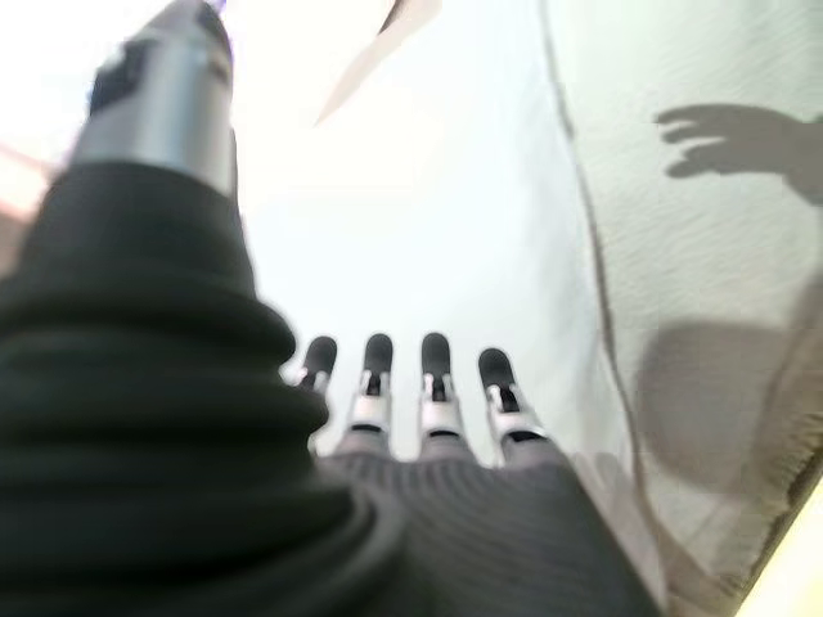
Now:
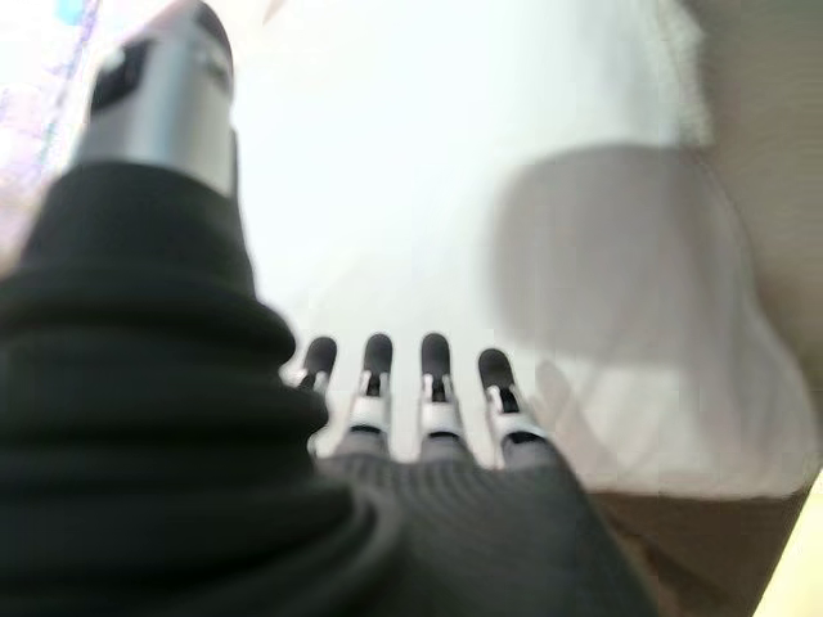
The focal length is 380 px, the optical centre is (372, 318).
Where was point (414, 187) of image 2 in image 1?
[412, 330]
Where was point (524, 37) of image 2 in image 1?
[512, 244]
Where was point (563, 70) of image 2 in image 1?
[535, 279]
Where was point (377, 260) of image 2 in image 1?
hidden
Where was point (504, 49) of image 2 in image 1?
[496, 248]
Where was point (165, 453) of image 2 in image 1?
on the gripper
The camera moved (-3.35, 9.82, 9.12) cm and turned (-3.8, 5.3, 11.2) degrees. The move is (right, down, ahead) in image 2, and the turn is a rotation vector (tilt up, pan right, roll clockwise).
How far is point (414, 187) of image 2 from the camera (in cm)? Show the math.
In image 1: (412, 330)
Lens distortion: small
With the camera's turn undone = (412, 330) rotated by (3.8, -5.3, -11.2) degrees = (376, 300)
Parallax in y = 300 - 187 = 113 px
Pixels from centre = 300 - 318 = -18 px
Depth = (focal length * move down - pixels from centre * move ahead) / parallax = (380 * 9.82 - (-18) * 9.12) / 113 = (3731.6 - (-164.16)) / 113 = 3895.76 / 113 = 34.5 cm
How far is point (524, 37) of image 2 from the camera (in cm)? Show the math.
In image 1: (512, 244)
Lens distortion: small
With the camera's turn undone = (512, 244) rotated by (3.8, -5.3, -11.2) degrees = (456, 198)
Parallax in y = 198 - 37 = 161 px
Pixels from centre = 198 - 318 = -120 px
Depth = (focal length * move down - pixels from centre * move ahead) / parallax = (380 * 9.82 - (-120) * 9.12) / 161 = (3731.6 - (-1094.4)) / 161 = 4826 / 161 = 30.0 cm
